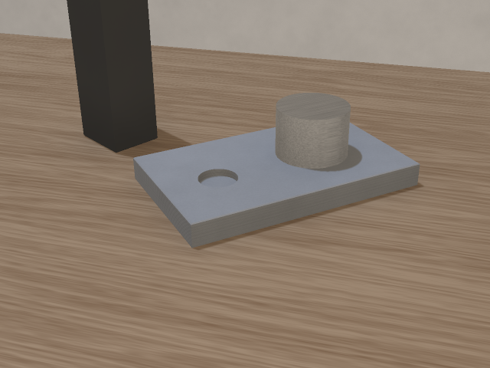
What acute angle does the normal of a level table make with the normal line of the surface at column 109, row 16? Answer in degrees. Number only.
90
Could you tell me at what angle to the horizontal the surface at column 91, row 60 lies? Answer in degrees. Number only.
90
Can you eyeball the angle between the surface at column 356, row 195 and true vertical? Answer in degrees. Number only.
0
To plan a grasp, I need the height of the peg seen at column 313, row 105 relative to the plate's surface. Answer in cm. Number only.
2.7
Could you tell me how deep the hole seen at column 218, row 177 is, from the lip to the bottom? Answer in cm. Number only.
0.4
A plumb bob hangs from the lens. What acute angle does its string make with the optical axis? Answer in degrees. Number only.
62
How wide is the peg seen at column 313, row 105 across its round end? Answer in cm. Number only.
3.8
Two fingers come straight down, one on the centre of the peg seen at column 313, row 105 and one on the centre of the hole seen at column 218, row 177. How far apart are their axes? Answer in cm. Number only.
5.6
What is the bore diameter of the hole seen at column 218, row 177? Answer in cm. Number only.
2.0
